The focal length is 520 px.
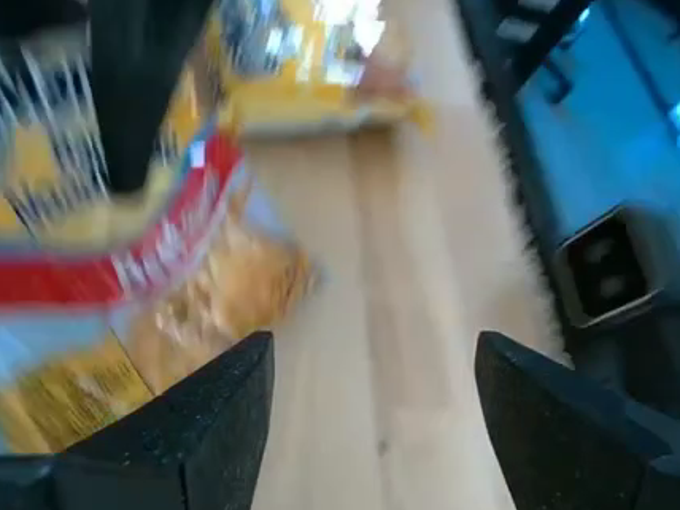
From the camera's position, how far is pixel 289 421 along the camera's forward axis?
0.607 feet

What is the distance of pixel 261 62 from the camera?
0.226 meters

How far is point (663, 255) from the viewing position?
0.705ft

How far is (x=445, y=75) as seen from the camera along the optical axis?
32.5 centimetres

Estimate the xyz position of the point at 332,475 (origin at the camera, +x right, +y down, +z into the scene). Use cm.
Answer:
(-0.3, 7.8, 18.1)

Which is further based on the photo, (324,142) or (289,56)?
(324,142)

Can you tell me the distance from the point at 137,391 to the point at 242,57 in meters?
0.147

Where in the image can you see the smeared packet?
[85, 288]

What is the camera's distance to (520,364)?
0.288 ft

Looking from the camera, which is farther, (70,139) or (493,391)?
(70,139)

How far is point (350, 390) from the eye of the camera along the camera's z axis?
199 millimetres

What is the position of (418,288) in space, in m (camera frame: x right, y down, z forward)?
(0.035, 0.015, 0.235)

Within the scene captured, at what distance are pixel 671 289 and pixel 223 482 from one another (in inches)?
8.04

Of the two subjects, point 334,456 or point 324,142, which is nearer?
point 334,456

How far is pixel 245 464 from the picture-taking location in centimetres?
8.3

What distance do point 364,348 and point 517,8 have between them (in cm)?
52.0

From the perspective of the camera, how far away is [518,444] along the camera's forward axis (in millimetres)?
87

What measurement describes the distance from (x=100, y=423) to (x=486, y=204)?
0.701 ft
